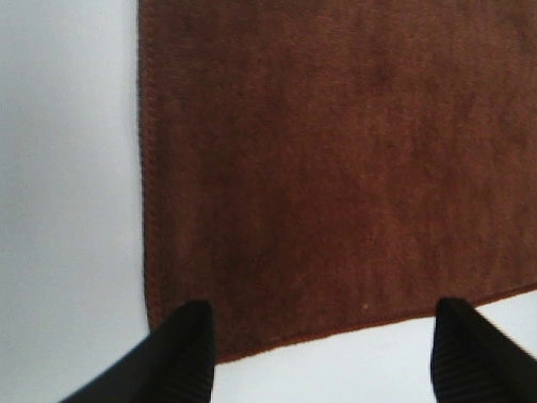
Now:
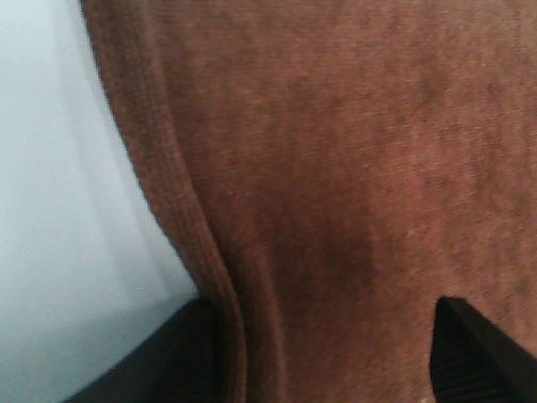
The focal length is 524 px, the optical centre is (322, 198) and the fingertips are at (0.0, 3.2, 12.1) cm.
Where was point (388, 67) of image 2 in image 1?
[351, 52]
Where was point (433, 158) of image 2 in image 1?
[382, 125]
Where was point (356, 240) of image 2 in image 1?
[322, 171]
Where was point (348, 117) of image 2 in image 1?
[321, 81]
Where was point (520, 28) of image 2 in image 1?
[453, 44]
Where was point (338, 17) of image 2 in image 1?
[318, 10]
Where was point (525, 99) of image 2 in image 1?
[455, 98]
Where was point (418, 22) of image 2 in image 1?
[375, 25]
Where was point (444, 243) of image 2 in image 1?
[388, 191]
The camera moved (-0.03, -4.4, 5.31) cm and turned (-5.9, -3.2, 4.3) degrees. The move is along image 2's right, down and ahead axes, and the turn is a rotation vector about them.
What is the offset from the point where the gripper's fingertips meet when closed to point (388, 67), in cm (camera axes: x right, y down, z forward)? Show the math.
Same point in image 1: (351, 52)
Lens distortion: small
With the camera's turn undone = (351, 52) rotated by (5.9, 3.2, -4.3) degrees = (368, -12)
Parallax in y = -12 - 67 = -79 px
Pixels from centre = -12 - 198 = -210 px
Depth = (focal length · move down - pixels from centre · move ahead) / parallax = (524 · (-4.4) - (-210) · 5.31) / (-79) = (-2305.6 - (-1115.1)) / (-79) = -1190.5 / (-79) = 15.1 cm
Right of the camera = (x - centre x) · depth / focal length = (388 - 322) · 15.1 / 524 = 1.9 cm
Down from the camera = (y - centre y) · depth / focal length = (67 - 198) · 15.1 / 524 = -3.8 cm
From the fingertips = (right, down, depth) - fingertips = (1.9, -3.8, 15.1) - (0.0, 3.2, 12.1) = (1.9, -7.0, 3.0) cm
If I closed now, would that point be between the fingertips? no
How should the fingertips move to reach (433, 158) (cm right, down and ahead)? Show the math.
Same point in image 1: (382, 125)
Lens distortion: small
With the camera's turn undone = (382, 125) rotated by (5.9, 3.2, -4.3) degrees = (406, 63)
Parallax in y = 63 - 158 = -95 px
Pixels from centre = 63 - 198 = -135 px
Depth = (focal length · move down - pixels from centre · move ahead) / parallax = (524 · (-4.4) - (-135) · 5.31) / (-95) = (-2305.6 - (-716.85)) / (-95) = -1588.75 / (-95) = 16.7 cm
Right of the camera = (x - centre x) · depth / focal length = (433 - 322) · 16.7 / 524 = 3.5 cm
Down from the camera = (y - centre y) · depth / focal length = (158 - 198) · 16.7 / 524 = -1.3 cm
From the fingertips = (right, down, depth) - fingertips = (3.5, -1.3, 16.7) - (0.0, 3.2, 12.1) = (3.5, -4.5, 4.6) cm
If I closed now, would that point be between the fingertips? no
